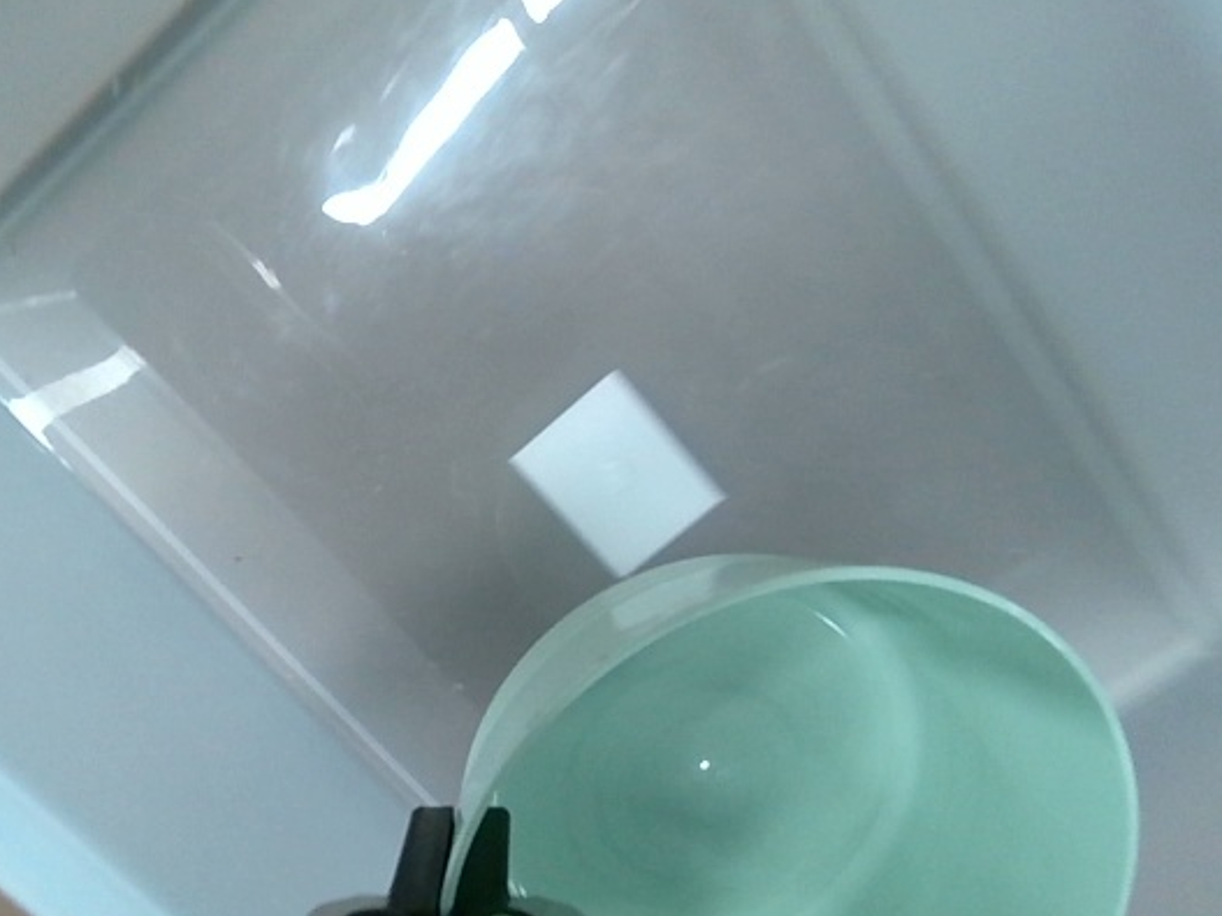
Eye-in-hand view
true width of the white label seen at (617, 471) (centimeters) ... 5
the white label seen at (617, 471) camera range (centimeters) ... 24
